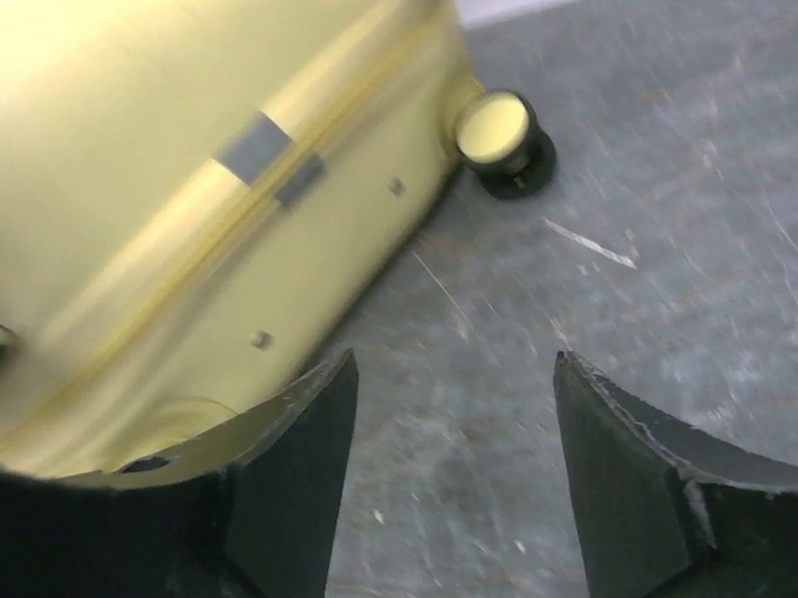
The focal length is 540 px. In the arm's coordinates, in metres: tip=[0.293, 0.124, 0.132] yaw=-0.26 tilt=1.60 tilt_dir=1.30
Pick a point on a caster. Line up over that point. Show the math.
Caster: pixel (504, 143)
Going straight down, the gripper lands at: (555, 510)
Gap right in the image ≈ 0.004 m
Gap up in the image ≈ 0.202 m
Image right, in the arm's axes = (cos(yaw), sin(yaw)) = (cos(-0.26), sin(-0.26)) = (0.966, -0.257)
Image up, in the arm's axes = (-sin(yaw), cos(yaw)) = (0.257, 0.966)
Move = gap right · image right + gap up · image up = 0.004 · (0.966, -0.257) + 0.202 · (0.257, 0.966) = (0.056, 0.194) m
Target = tip + move = (0.293, 0.124) + (0.056, 0.194) = (0.349, 0.318) m
Length of the move = √(0.056² + 0.194²) = 0.202 m
Lined up already (within 0.02 m)? 0.202 ≥ 0.02, so no
